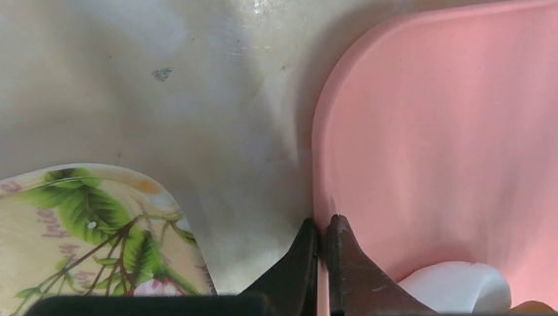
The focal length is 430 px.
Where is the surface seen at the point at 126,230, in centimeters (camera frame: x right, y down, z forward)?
(-4.0, 2.0, 11.8)

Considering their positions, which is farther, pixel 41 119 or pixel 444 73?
pixel 444 73

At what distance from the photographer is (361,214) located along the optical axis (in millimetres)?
157

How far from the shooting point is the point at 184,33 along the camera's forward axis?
10.6cm

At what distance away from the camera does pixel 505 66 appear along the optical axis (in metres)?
0.16

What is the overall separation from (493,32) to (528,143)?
6.9 cm

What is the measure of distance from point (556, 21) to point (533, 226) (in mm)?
119

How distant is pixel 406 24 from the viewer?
0.416 feet

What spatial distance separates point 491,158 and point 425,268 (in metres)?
0.06

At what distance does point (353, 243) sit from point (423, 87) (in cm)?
6.5

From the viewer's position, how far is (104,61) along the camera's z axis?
0.332 ft

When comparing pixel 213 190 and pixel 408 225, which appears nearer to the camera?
pixel 213 190

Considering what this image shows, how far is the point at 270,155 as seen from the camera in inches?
5.18

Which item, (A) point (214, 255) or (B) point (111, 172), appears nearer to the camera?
(B) point (111, 172)

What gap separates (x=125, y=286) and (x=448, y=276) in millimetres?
139

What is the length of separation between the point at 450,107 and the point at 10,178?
0.450 feet

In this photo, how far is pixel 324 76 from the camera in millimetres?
128

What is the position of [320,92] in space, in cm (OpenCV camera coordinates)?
(1.3, -2.0, 13.0)

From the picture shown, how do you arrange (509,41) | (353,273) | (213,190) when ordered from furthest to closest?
(509,41) > (213,190) > (353,273)

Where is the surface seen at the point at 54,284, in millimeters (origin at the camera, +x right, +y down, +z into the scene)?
(-57, 33, 115)

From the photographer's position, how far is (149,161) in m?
0.12

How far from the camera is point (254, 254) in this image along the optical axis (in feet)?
0.48

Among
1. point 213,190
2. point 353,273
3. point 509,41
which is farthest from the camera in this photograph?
point 509,41
